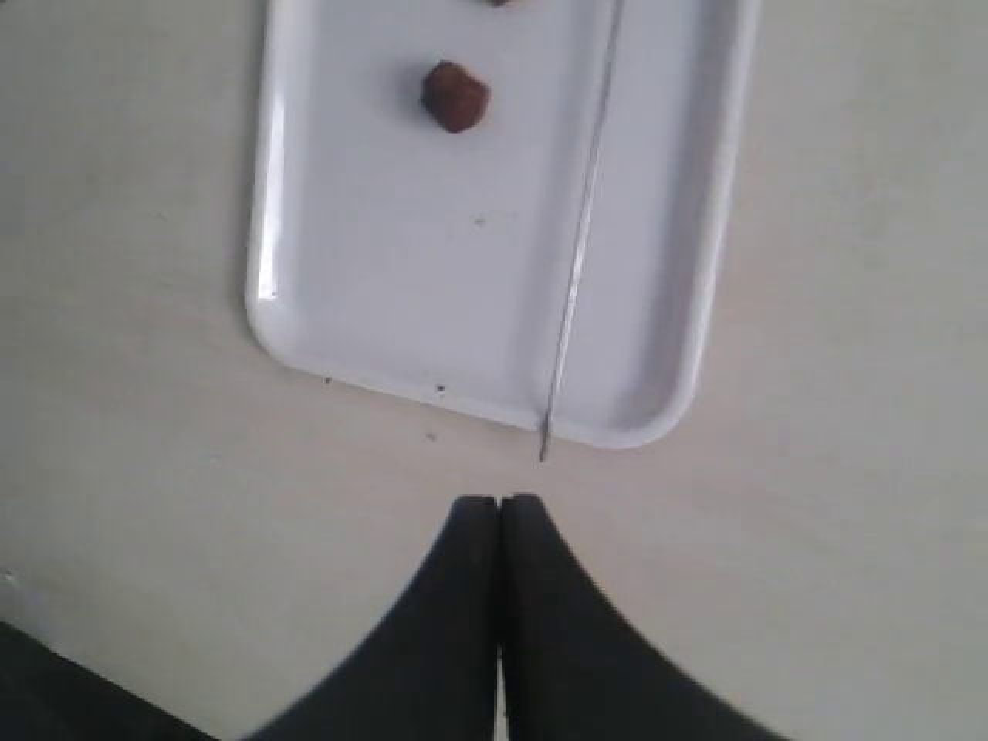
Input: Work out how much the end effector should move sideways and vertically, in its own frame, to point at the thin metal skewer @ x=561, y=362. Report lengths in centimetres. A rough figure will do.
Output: Right 3 centimetres and down 3 centimetres
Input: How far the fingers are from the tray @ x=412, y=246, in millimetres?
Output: 202 millimetres
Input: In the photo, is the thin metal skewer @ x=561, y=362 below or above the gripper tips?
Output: Above
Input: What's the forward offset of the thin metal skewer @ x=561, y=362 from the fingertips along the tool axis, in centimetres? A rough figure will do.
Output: 16 centimetres
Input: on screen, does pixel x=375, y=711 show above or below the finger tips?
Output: Below
